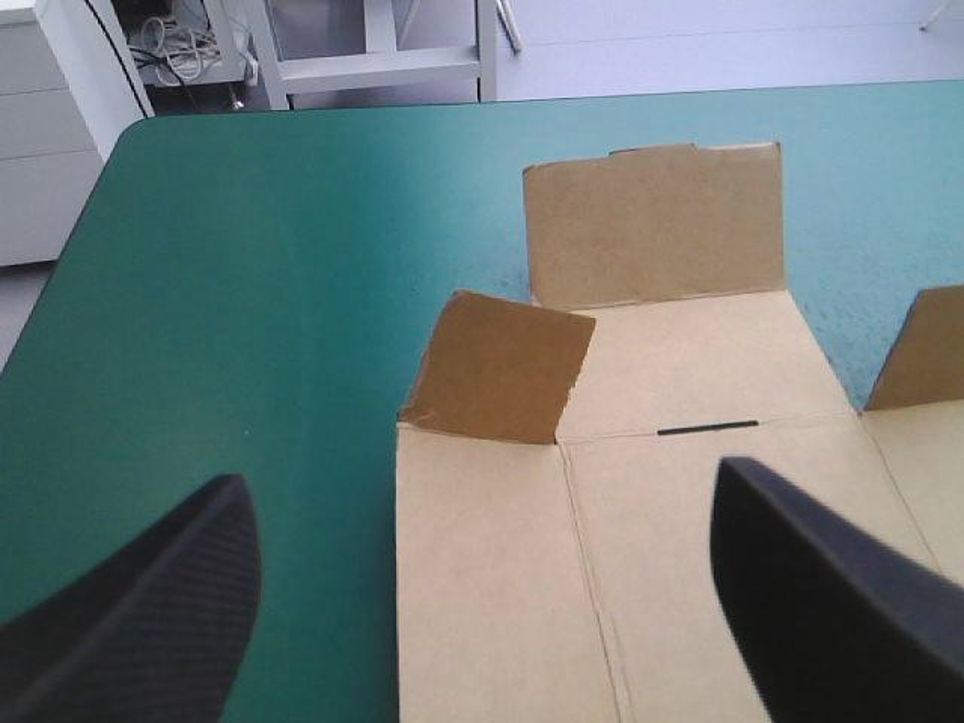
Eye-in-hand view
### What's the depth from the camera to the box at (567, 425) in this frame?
44.3 cm

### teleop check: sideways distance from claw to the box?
Right: 5.5 cm

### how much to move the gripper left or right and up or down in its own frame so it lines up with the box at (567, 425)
Right: 5.5 cm, down: 14.2 cm

